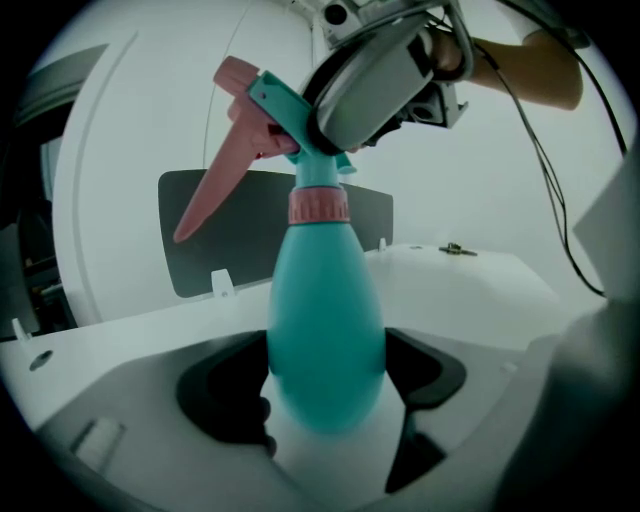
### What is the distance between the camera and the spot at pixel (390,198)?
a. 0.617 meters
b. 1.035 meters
a

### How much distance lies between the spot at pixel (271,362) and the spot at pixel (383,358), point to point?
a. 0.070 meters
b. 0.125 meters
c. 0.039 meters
a

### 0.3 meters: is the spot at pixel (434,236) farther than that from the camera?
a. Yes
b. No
a

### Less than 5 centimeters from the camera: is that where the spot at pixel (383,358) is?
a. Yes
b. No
b

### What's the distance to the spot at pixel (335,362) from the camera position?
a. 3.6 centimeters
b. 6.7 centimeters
b

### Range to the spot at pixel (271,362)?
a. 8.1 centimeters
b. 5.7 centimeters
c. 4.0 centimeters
a

